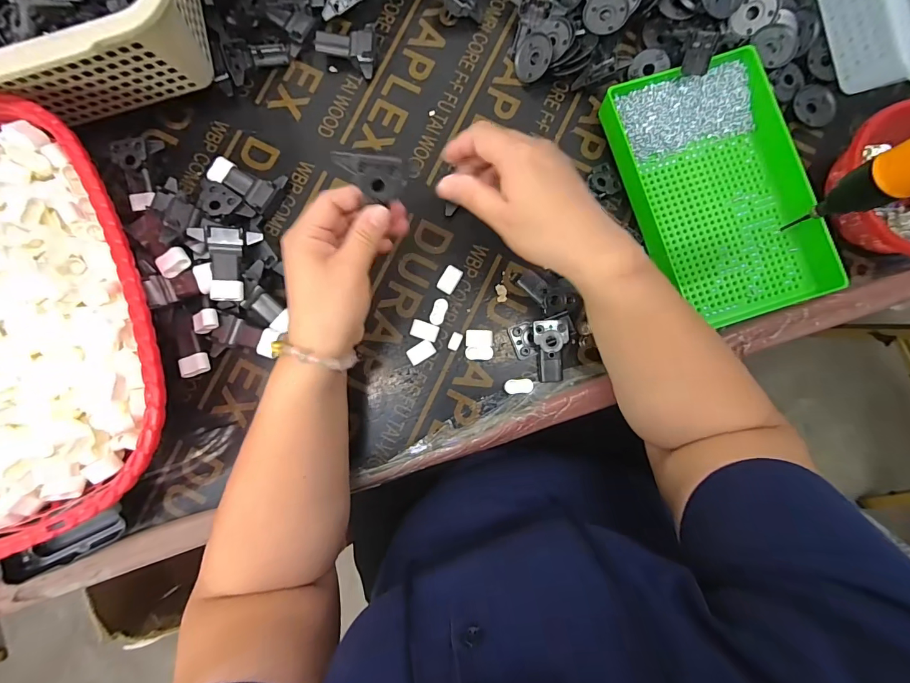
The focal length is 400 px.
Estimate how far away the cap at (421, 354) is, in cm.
39.4
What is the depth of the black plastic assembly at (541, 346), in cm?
38.9
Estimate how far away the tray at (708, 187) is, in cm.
38.6
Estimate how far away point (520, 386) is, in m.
0.382
